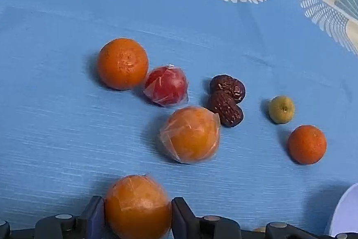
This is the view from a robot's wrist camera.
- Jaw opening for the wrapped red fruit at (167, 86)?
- ~3.3 cm
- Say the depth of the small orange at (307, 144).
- ~23.7 cm
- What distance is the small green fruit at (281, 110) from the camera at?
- ~26.3 cm
